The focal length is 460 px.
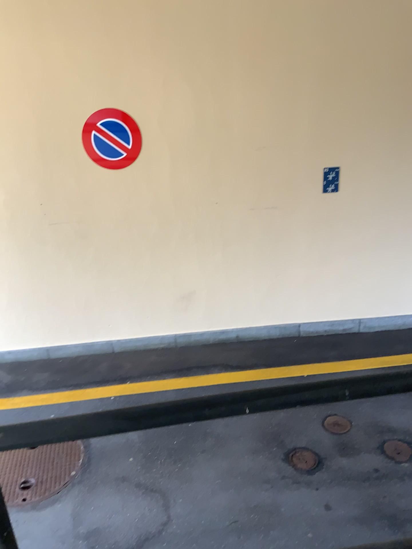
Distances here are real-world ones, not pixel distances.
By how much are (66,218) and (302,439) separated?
269 cm

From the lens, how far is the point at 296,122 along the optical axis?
392cm

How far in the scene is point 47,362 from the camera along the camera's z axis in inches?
171

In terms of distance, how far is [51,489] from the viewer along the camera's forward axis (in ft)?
9.80

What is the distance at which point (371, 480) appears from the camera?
2.90 metres

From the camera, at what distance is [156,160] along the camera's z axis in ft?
13.0

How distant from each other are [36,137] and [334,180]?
103 inches

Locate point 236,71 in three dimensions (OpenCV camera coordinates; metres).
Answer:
(0.25, -1.62, 3.74)

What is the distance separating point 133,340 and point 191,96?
2345mm

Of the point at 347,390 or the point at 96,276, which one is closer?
the point at 347,390

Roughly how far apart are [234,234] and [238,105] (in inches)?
44.5

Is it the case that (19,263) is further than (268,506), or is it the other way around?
(19,263)

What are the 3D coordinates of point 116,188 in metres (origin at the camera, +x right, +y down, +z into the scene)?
(-0.79, -0.70, 4.03)

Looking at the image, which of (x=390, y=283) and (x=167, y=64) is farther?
(x=390, y=283)

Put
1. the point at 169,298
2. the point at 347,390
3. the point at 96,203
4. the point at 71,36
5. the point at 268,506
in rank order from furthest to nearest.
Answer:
the point at 169,298, the point at 96,203, the point at 71,36, the point at 268,506, the point at 347,390

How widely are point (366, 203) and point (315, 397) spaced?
12.4 feet

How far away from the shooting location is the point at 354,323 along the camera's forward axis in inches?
180

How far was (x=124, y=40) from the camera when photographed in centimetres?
361

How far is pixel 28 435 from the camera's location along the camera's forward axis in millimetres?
734

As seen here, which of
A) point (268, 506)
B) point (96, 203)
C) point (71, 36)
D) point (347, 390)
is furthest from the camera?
point (96, 203)

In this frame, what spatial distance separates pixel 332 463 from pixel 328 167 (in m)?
2.45

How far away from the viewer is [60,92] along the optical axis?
3.71m

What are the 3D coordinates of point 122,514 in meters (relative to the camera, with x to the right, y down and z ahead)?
(-0.50, 1.49, 2.76)
